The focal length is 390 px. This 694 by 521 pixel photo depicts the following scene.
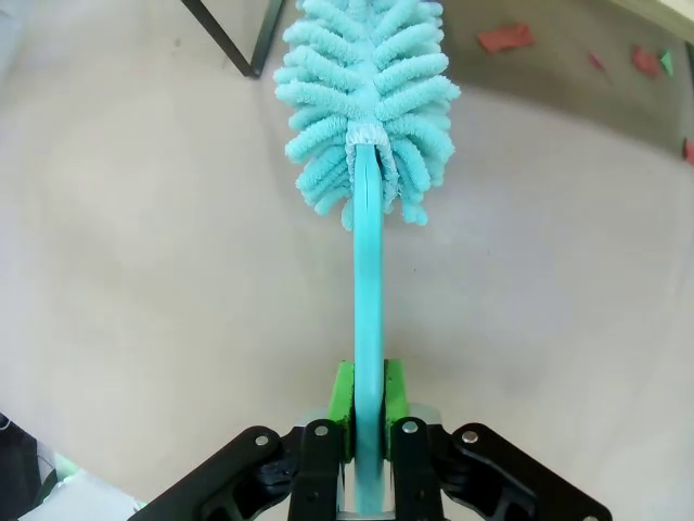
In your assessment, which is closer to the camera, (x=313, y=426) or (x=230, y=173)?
(x=313, y=426)

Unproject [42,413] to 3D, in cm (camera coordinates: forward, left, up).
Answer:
(31.2, 32.8, -15.5)

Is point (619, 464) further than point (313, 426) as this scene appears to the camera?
Yes

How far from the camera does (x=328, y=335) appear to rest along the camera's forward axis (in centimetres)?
27.2

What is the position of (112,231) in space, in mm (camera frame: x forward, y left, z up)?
(294, 200, 32)

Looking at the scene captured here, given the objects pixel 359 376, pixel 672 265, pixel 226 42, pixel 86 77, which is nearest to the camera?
pixel 359 376

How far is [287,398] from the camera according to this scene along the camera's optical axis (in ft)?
0.907

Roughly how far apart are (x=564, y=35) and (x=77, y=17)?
0.502 metres

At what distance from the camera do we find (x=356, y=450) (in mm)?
117

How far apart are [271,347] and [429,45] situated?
0.737 feet

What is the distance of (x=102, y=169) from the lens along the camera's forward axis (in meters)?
0.295

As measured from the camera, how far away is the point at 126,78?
0.293 m

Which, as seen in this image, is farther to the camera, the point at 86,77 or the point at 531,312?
the point at 86,77

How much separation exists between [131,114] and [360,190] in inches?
11.04

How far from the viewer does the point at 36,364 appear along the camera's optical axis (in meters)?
0.310

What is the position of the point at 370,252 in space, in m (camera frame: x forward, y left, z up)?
(0.122, -0.008, 0.005)

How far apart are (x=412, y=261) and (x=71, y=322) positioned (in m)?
0.311

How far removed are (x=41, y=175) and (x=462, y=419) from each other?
44.8 cm

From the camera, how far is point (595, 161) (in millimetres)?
247

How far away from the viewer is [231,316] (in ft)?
0.922

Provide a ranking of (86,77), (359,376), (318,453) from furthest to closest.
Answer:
1. (86,77)
2. (359,376)
3. (318,453)

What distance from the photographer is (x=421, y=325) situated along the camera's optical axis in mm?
264

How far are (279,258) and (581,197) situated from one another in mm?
227
